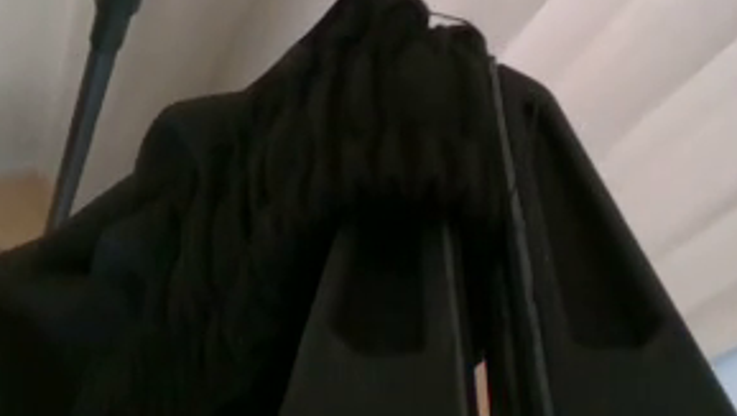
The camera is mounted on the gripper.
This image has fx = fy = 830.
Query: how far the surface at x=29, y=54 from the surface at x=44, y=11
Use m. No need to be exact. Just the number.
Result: 0.09
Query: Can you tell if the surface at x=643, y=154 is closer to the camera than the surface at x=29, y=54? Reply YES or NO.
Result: YES.
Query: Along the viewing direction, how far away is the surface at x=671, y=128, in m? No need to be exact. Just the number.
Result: 0.95
